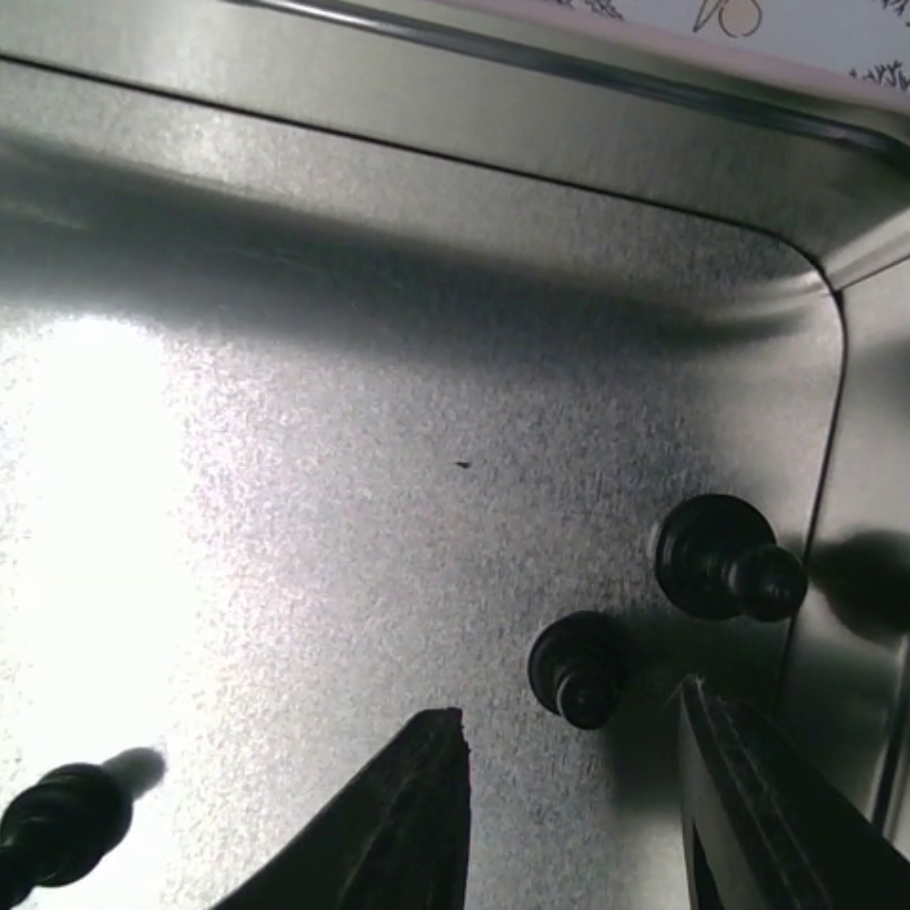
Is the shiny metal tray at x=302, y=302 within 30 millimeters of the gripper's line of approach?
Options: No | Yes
No
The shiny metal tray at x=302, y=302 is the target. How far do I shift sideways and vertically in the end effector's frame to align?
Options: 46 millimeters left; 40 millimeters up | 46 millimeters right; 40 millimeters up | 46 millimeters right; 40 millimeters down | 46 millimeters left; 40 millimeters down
46 millimeters left; 40 millimeters up
